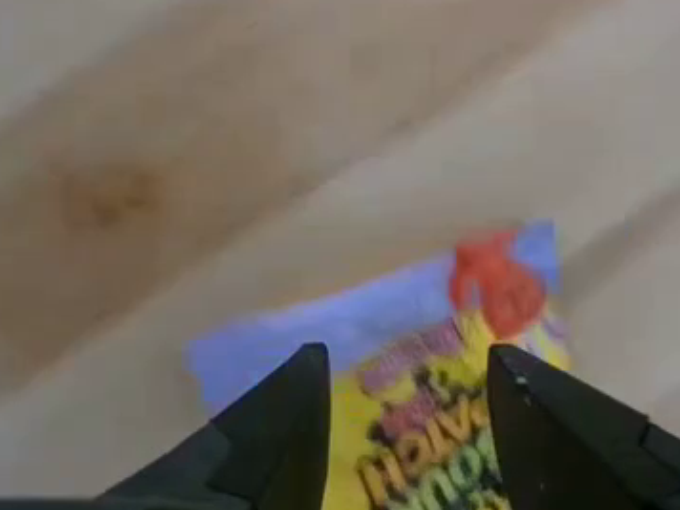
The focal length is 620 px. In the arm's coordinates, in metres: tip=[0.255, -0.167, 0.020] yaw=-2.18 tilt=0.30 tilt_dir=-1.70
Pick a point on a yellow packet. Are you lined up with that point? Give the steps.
Yellow packet: at (419, 438)
Going straight down, the gripper lands at: (375, 331)
Offset right in the image ≈ 0.008 m
Offset up in the image ≈ -0.024 m
Image right, in the arm's axes = (cos(yaw), sin(yaw)) = (cos(-2.18), sin(-2.18)) = (-0.572, -0.820)
Image up, in the arm's axes = (-sin(yaw), cos(yaw)) = (0.820, -0.572)
Move = offset right * image right + offset up * image up = 0.008 * (-0.572, -0.820) + (-0.024) * (0.820, -0.572) = (-0.024, 0.007) m
Target = tip + move = (0.255, -0.167) + (-0.024, 0.007) = (0.231, -0.160) m
Distance to move = sqrt((-0.024)^2 + 0.007^2) = 0.025 m
Lined up (within 0.02 m)? 0.025 >= 0.02, so no
